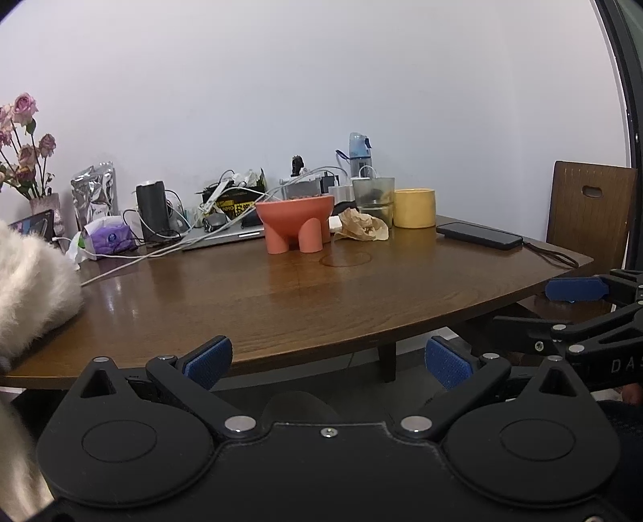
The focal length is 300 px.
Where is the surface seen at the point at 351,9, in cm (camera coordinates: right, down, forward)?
(6.9, -92.9, 79.2)

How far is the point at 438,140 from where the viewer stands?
100.9 cm

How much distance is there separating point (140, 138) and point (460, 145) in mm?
1171

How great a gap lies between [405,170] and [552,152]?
716 mm

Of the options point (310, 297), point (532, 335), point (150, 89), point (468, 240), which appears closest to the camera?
point (532, 335)

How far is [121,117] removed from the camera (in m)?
0.738

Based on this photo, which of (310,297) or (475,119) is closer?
(310,297)

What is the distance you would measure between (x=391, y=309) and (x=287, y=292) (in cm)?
12.6

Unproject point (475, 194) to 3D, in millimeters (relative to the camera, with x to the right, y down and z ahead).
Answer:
(582, -286, 1101)

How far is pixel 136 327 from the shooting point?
286 mm

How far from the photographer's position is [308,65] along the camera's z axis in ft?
2.757

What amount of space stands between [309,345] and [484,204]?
1.142 meters

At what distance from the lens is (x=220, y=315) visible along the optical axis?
307mm

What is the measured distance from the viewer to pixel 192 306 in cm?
33.3

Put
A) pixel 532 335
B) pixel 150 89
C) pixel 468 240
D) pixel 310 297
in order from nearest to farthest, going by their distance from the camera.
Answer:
1. pixel 532 335
2. pixel 310 297
3. pixel 468 240
4. pixel 150 89

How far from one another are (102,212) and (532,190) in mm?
1740

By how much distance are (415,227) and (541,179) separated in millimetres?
935

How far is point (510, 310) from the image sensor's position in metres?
0.289

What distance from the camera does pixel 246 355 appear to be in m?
0.229

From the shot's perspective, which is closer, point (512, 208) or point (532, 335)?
point (532, 335)

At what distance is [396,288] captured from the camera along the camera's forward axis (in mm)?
334

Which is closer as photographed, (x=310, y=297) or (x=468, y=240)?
(x=310, y=297)

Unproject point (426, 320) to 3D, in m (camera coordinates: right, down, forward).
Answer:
(0.085, 0.050, 0.260)
